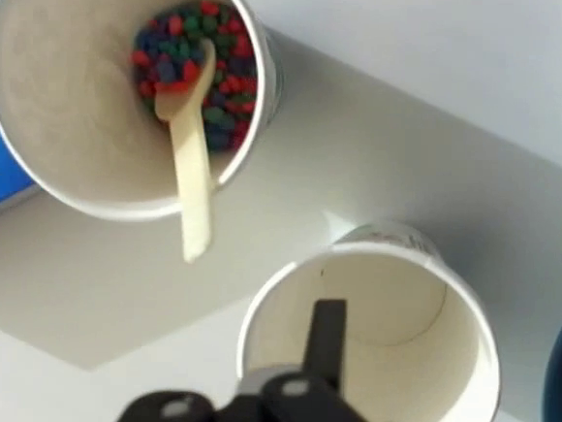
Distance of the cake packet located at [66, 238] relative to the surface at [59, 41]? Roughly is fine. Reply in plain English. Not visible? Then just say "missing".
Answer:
missing
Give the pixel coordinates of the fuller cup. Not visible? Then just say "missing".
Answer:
[58, 57]
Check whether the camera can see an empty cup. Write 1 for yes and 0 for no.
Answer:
1
